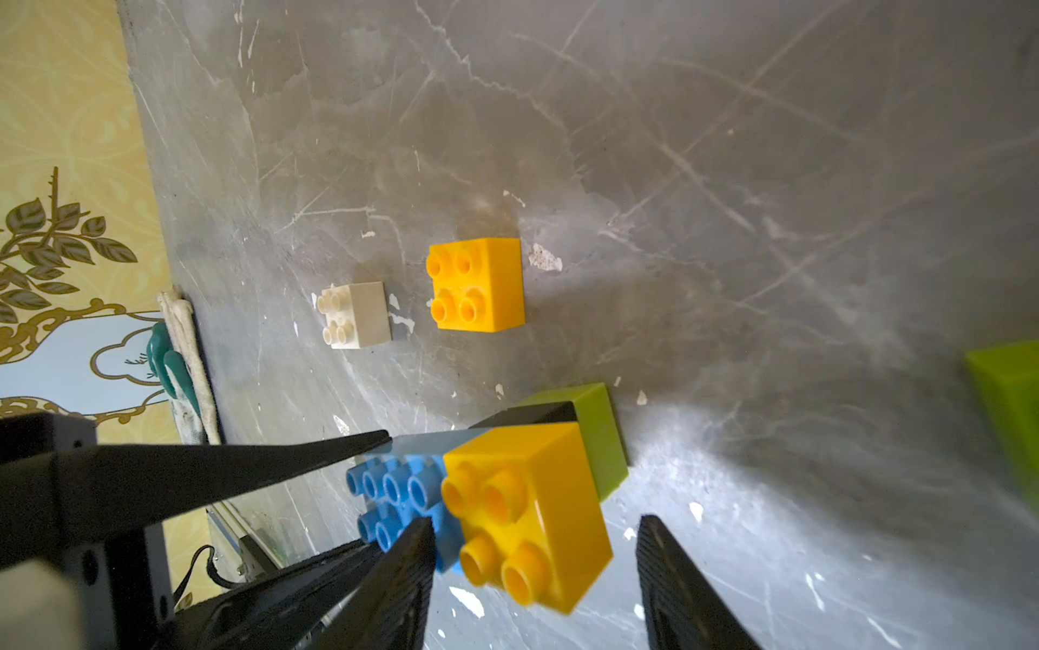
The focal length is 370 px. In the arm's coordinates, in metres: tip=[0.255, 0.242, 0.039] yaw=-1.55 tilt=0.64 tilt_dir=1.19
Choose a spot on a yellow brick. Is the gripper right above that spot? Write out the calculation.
Yellow brick: pixel (546, 549)
Where the gripper would land: (534, 535)
Error right in the image ≈ 0.014 m
Error up in the image ≈ 0.017 m (as if seen from straight overhead; perspective puts the point's pixel below the landing spot)
Image right, in the arm's axes = (cos(yaw), sin(yaw)) = (cos(-1.55), sin(-1.55)) = (0.021, -1.000)
Image up, in the arm's axes = (-sin(yaw), cos(yaw)) = (1.000, 0.021)
Move = error right * image right + error up * image up = 0.014 * (0.021, -1.000) + 0.017 * (1.000, 0.021) = (0.017, -0.014) m
Target = tip + move = (0.255, 0.242) + (0.017, -0.014) = (0.272, 0.228) m
Length of the move = sqrt(0.017^2 + (-0.014)^2) = 0.022 m
Lined up (within 0.02 m)? 0.022 >= 0.02, so no
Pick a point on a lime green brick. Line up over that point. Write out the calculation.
Lime green brick: pixel (590, 398)
Where the gripper would land: (534, 535)
Error right in the image ≈ 0.002 m
Error up in the image ≈ 0.026 m
Image right, in the arm's axes = (cos(yaw), sin(yaw)) = (cos(-1.55), sin(-1.55)) = (0.021, -1.000)
Image up, in the arm's axes = (-sin(yaw), cos(yaw)) = (1.000, 0.021)
Move = error right * image right + error up * image up = 0.002 * (0.021, -1.000) + 0.026 * (1.000, 0.021) = (0.026, -0.001) m
Target = tip + move = (0.255, 0.242) + (0.026, -0.001) = (0.281, 0.241) m
Length of the move = sqrt(0.026^2 + (-0.001)^2) = 0.026 m
Lined up already (within 0.02 m)? 0.026 >= 0.02, so no
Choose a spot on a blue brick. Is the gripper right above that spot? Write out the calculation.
Blue brick: pixel (398, 475)
Where the gripper would land: (534, 535)
Error right in the image ≈ -0.033 m
Error up in the image ≈ 0.013 m
Image right, in the arm's axes = (cos(yaw), sin(yaw)) = (cos(-1.55), sin(-1.55)) = (0.021, -1.000)
Image up, in the arm's axes = (-sin(yaw), cos(yaw)) = (1.000, 0.021)
Move = error right * image right + error up * image up = -0.033 * (0.021, -1.000) + 0.013 * (1.000, 0.021) = (0.012, 0.033) m
Target = tip + move = (0.255, 0.242) + (0.012, 0.033) = (0.267, 0.275) m
Length of the move = sqrt(0.012^2 + 0.033^2) = 0.035 m
Lined up (within 0.02 m)? 0.035 >= 0.02, so no
